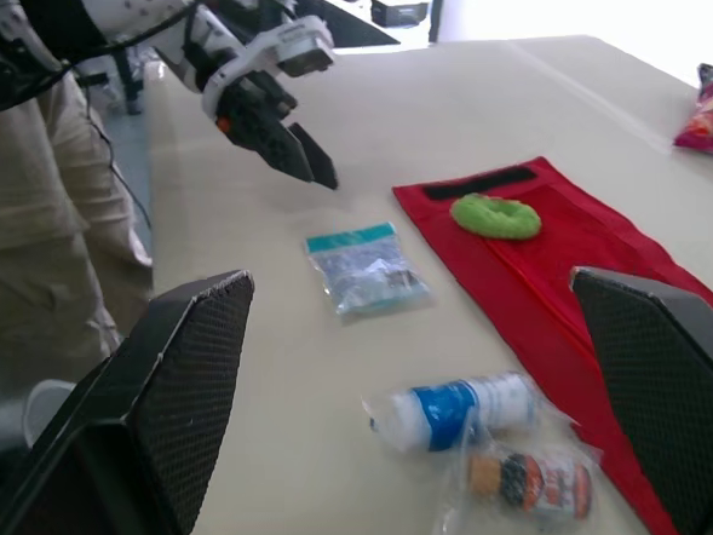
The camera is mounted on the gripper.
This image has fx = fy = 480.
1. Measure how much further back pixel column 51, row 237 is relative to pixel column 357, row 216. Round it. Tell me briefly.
It's 13 cm deeper.
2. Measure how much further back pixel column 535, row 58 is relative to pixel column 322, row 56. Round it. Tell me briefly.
It's 43 cm deeper.
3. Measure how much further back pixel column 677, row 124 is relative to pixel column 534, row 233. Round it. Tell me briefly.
It's 24 cm deeper.
